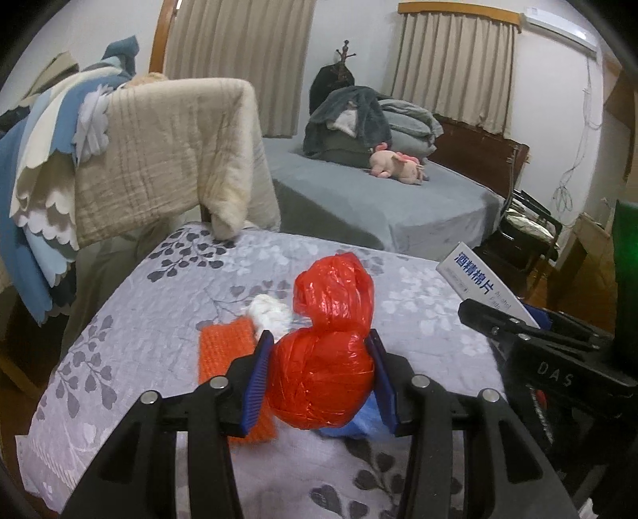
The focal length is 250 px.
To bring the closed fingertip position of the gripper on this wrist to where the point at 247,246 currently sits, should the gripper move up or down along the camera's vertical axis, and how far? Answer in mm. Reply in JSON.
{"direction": "up", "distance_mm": 79}

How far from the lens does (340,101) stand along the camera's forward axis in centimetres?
116.7

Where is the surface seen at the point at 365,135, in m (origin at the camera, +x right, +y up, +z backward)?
(0.264, 0.770, -1.203)

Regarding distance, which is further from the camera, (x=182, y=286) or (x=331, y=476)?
(x=182, y=286)

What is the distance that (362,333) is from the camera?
0.107m

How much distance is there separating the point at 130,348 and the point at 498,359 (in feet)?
1.604

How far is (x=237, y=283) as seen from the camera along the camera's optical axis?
33.7 cm

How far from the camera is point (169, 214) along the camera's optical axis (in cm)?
41.0

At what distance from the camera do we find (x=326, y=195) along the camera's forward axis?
2.706ft

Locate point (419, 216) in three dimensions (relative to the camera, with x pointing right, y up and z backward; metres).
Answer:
(0.361, 0.200, -0.807)

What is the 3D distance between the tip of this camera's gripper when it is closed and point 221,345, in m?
0.145

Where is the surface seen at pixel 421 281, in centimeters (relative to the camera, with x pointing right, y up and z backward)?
(17.9, -1.6, -40.0)

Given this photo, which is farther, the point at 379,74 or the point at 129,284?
the point at 379,74

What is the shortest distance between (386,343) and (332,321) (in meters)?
0.209

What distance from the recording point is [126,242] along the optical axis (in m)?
1.163

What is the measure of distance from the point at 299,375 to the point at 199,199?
46.9 cm

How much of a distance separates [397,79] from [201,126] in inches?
113.12

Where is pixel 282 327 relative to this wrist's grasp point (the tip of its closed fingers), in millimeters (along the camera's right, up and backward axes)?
(-39, -26, -130)

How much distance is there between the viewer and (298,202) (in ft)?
2.928

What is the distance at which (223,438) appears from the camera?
0.052 meters

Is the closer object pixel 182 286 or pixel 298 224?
pixel 182 286

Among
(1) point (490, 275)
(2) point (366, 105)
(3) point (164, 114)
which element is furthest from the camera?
(2) point (366, 105)

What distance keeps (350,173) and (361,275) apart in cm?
113.2

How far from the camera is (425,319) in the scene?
0.328 meters

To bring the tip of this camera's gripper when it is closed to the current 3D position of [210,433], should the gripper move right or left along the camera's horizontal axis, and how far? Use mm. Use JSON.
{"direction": "left", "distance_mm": 29}

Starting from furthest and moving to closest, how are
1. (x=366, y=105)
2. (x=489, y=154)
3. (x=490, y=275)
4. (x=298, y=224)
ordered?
(x=489, y=154) → (x=366, y=105) → (x=298, y=224) → (x=490, y=275)

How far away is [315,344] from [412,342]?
23.5cm
